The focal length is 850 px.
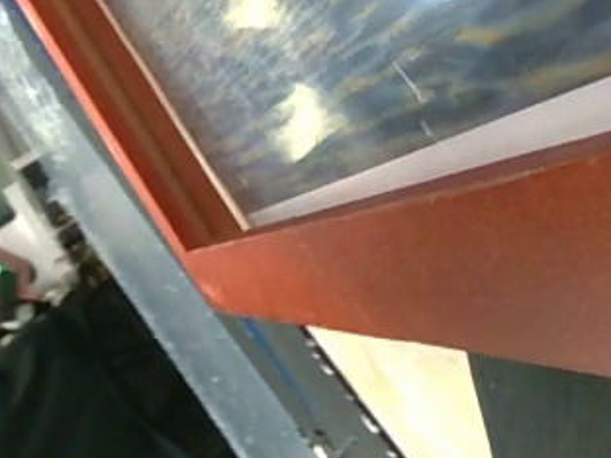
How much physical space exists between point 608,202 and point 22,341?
1.02 m

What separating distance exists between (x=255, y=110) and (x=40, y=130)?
20.23 inches

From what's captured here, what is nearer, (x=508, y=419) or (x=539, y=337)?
(x=539, y=337)

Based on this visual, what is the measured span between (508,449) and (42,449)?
2.961ft

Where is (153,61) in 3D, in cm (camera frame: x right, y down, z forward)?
(-4.2, -4.6, 22.6)

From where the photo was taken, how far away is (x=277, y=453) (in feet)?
1.79

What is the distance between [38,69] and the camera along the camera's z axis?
1.548 feet

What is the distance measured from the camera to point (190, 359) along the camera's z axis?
0.67 metres

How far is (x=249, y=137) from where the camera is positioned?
0.655 feet

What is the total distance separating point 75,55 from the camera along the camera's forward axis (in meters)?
0.23

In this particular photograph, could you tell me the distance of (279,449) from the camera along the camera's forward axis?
531 millimetres

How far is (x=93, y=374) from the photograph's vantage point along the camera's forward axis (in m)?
1.02

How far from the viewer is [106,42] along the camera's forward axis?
23.5 cm

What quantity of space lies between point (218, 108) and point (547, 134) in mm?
117

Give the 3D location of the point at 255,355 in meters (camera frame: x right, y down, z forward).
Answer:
(-0.024, 0.058, 0.405)

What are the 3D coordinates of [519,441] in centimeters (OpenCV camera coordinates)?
(3.0, 3.0, 12.5)

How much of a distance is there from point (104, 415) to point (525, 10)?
973 millimetres

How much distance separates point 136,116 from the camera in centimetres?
23.6

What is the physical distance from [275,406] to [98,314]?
671 mm
